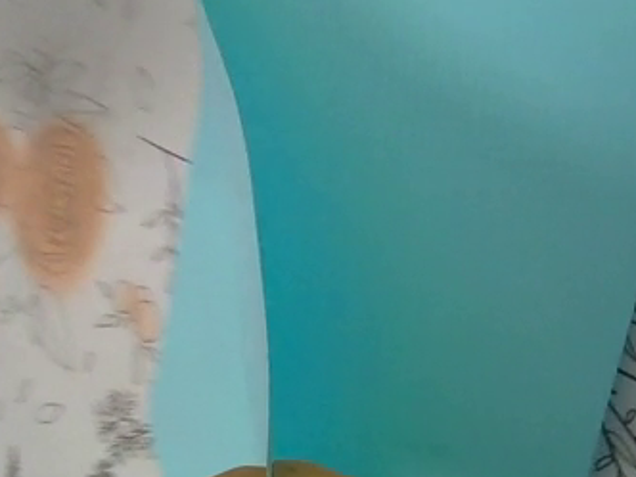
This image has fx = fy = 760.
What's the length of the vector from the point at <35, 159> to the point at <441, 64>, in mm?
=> 129 mm.
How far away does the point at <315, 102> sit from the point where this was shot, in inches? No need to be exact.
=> 5 in.
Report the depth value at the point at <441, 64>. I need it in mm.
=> 123 mm.
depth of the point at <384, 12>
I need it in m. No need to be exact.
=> 0.13 m.
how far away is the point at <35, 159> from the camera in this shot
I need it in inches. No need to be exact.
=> 8 in.
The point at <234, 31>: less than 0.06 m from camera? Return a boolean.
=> False
